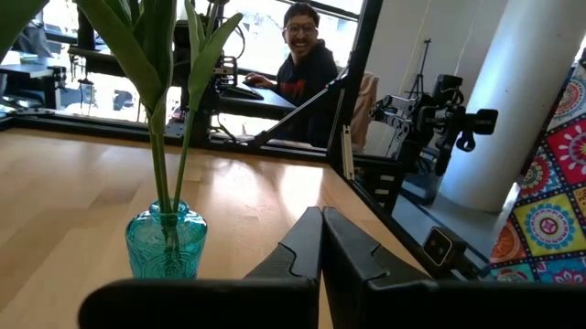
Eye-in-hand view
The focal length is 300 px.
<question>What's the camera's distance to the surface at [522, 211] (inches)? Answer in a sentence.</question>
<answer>The distance between the lens and the surface at [522, 211] is 73.4 inches.</answer>
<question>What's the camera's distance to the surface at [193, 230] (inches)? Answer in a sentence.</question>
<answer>The distance between the lens and the surface at [193, 230] is 10.3 inches.</answer>
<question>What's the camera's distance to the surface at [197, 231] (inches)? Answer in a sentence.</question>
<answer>The distance between the lens and the surface at [197, 231] is 10.3 inches.</answer>
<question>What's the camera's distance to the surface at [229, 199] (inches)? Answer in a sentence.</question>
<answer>The distance between the lens and the surface at [229, 199] is 20.0 inches.</answer>
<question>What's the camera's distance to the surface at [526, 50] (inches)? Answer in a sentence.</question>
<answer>The distance between the lens and the surface at [526, 50] is 94.0 inches.</answer>
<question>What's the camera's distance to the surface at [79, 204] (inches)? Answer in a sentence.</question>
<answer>The distance between the lens and the surface at [79, 204] is 15.8 inches.</answer>
